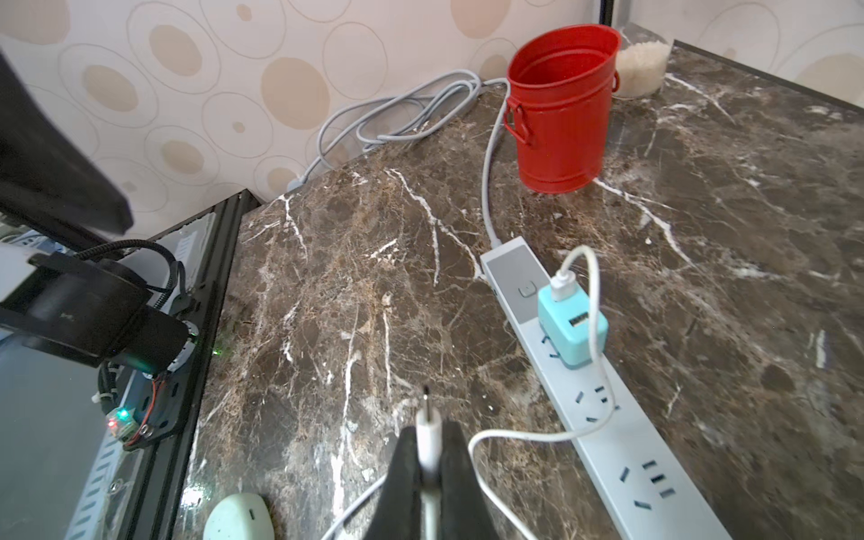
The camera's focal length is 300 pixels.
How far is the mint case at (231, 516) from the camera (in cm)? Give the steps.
True size ≈ 4.5 cm
Edge pixels: (209, 516), (270, 516)
Size in the image = 270 − 209 = 61 px
Distance from the camera = focal length × true size ÷ size in the image = 300 × 4.5 ÷ 61 = 22.1 cm
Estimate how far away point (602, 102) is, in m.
0.270
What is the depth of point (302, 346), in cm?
33.3
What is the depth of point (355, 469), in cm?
24.6
